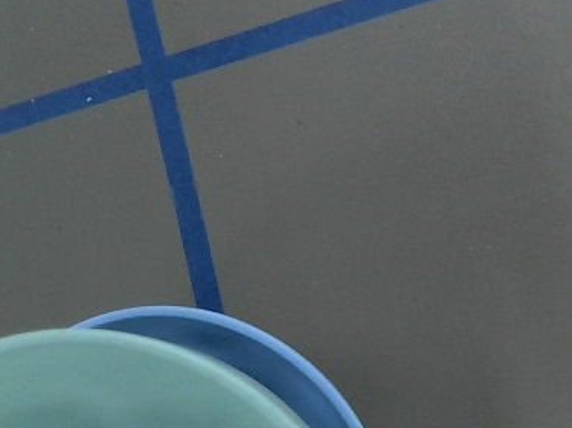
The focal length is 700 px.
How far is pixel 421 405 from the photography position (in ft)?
0.790

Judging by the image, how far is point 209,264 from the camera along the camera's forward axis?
0.861ft

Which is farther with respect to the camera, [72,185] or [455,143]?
[72,185]

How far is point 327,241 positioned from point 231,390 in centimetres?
9.0

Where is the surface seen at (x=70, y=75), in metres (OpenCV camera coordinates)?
(-0.083, -0.054, 0.282)

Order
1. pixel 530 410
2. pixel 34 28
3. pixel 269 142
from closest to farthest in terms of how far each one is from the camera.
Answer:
pixel 530 410, pixel 269 142, pixel 34 28

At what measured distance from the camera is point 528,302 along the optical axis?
0.236 meters

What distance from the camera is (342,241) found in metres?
0.252

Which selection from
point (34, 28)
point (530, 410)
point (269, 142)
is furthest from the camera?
point (34, 28)

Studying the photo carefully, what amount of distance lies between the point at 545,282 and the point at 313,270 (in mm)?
81

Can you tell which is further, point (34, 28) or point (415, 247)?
point (34, 28)

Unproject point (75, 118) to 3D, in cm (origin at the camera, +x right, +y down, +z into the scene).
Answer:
(-8.1, -3.7, 28.0)

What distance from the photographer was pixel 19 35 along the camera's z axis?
0.288 meters

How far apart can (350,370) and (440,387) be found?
0.032m

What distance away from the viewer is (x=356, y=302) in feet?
0.818

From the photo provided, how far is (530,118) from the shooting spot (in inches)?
9.53

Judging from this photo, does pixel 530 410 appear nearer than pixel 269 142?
Yes

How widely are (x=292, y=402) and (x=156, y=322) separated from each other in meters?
0.053

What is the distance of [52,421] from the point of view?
0.187m

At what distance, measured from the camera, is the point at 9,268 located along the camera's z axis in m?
0.280

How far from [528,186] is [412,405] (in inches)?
3.40

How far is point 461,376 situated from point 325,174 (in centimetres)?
8.7

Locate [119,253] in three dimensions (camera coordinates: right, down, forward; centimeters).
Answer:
(-6.3, 1.5, 27.1)
